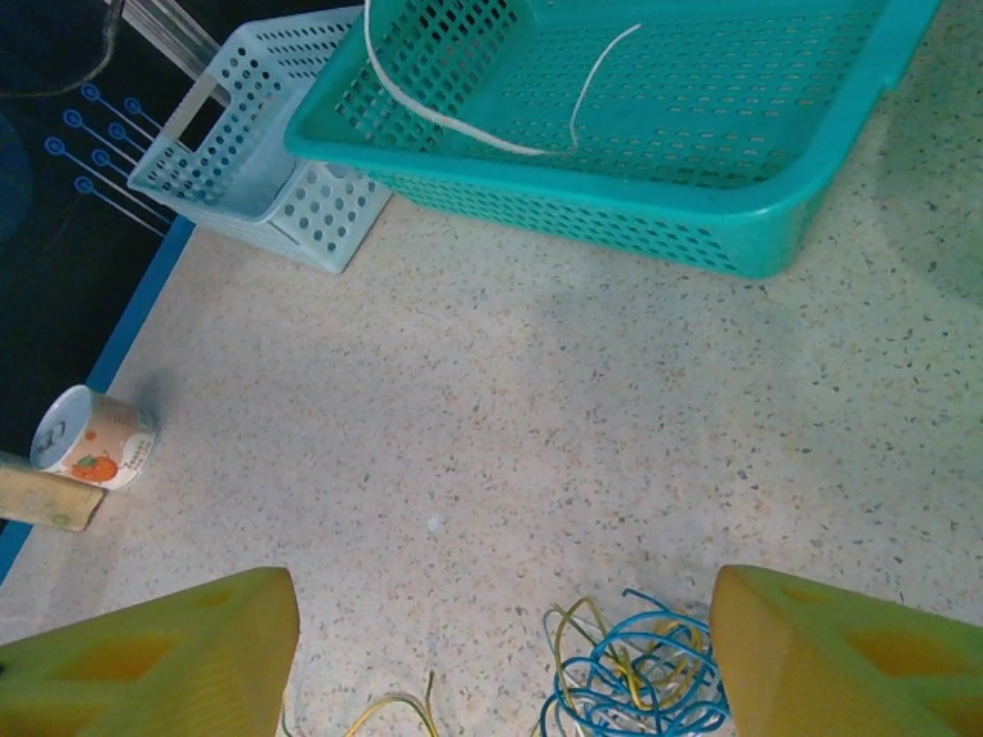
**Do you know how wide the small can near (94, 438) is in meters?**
0.093

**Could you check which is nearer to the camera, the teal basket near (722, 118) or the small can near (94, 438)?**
teal basket

